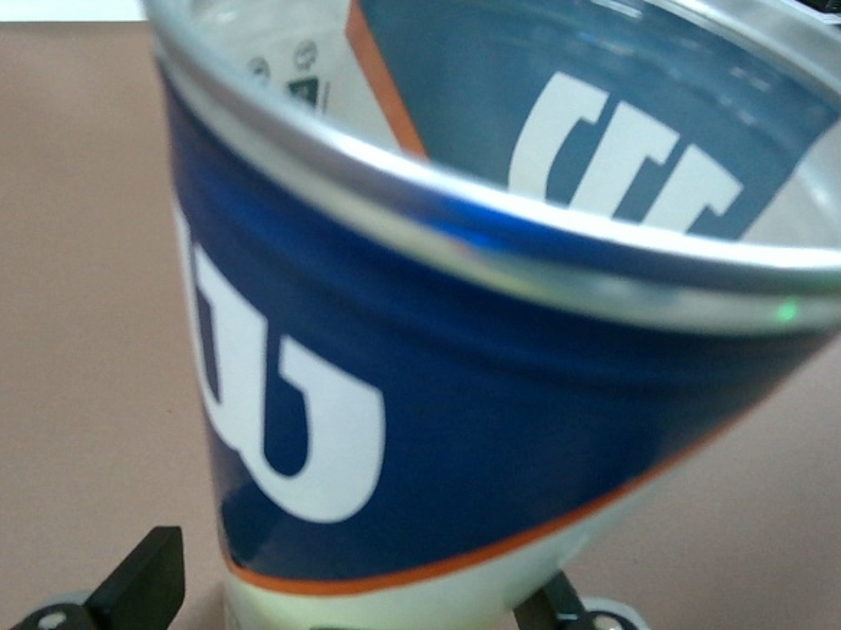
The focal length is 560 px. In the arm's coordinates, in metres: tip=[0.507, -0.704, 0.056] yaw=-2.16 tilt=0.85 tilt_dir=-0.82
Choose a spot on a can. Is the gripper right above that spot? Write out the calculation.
Can: pixel (394, 391)
Where the gripper would land: (316, 627)
Offset right in the picture ≈ -0.015 m, ignoring height (the point only appears right of the landing spot because of the viewpoint)
Offset up in the picture ≈ -0.019 m, ignoring height (the point only appears above the landing spot because of the viewpoint)
Picture right, in the arm's axes = (cos(yaw), sin(yaw)) = (cos(-2.16), sin(-2.16)) = (-0.556, -0.831)
Picture up, in the arm's axes = (-sin(yaw), cos(yaw)) = (0.831, -0.556)
Move = offset right * picture right + offset up * picture up = -0.015 * (-0.556, -0.831) + (-0.019) * (0.831, -0.556) = (-0.007, 0.023) m
Target = tip + move = (0.507, -0.704) + (-0.007, 0.023) = (0.500, -0.681) m
Distance to move = sqrt((-0.007)^2 + 0.023^2) = 0.024 m
Lined up (within 0.02 m)? 0.024 >= 0.02, so no
